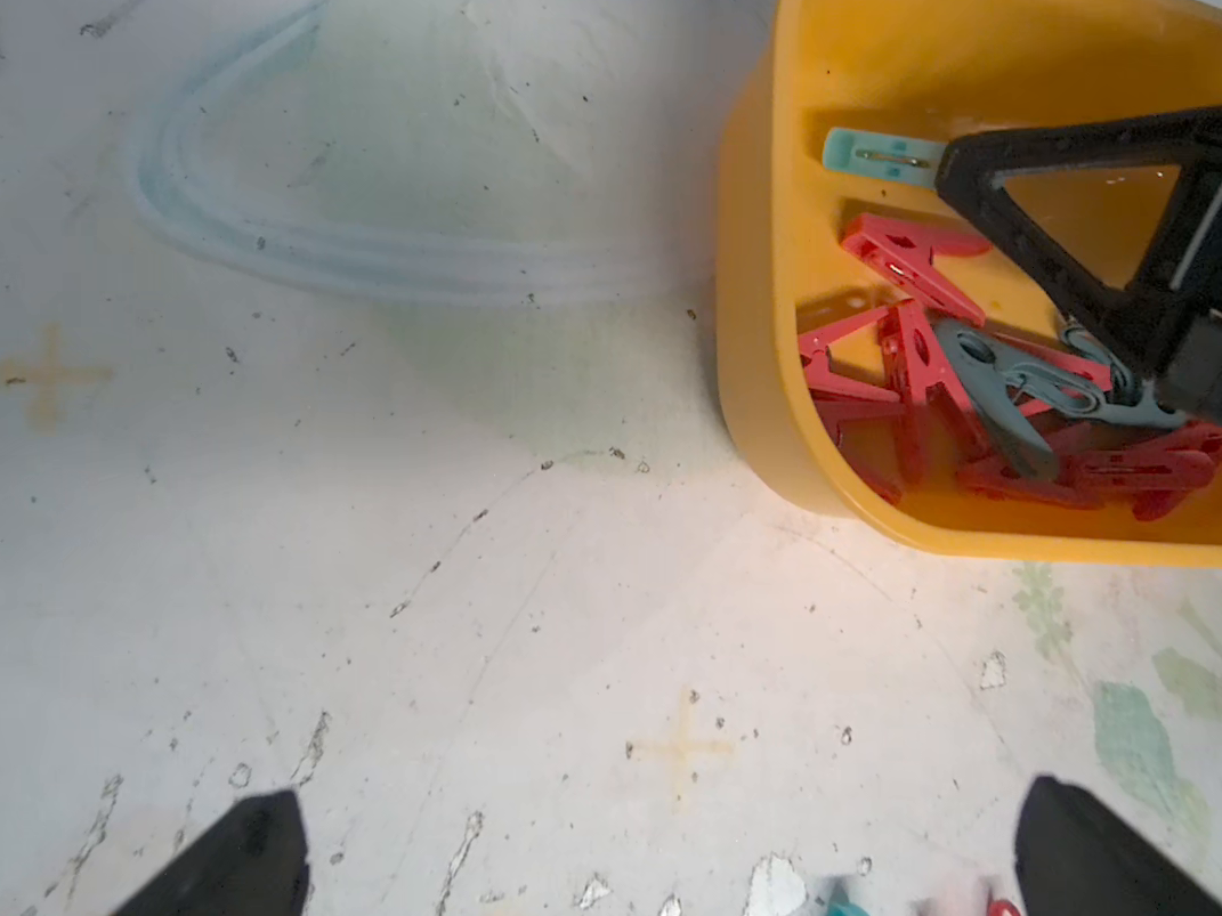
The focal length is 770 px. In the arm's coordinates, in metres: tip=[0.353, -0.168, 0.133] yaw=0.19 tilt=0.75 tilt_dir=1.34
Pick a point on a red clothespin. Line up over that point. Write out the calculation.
Red clothespin: pixel (900, 244)
Spot straight below the gripper: (498, 653)
Error right in the picture ~ 0.125 m
Error up in the picture ~ 0.117 m
Picture right, in the arm's axes = (cos(yaw), sin(yaw)) = (cos(0.19), sin(0.19)) = (0.982, 0.189)
Picture up, in the arm's axes = (-sin(yaw), cos(yaw)) = (-0.189, 0.982)
Move = error right * picture right + error up * picture up = 0.125 * (0.982, 0.189) + 0.117 * (-0.189, 0.982) = (0.101, 0.139) m
Goal = tip + move = (0.353, -0.168) + (0.101, 0.139) = (0.454, -0.029) m
Length of the move = sqrt(0.101**2 + 0.139**2) = 0.172 m
Lined up already (within 0.02 m)? 0.172 >= 0.02, so no
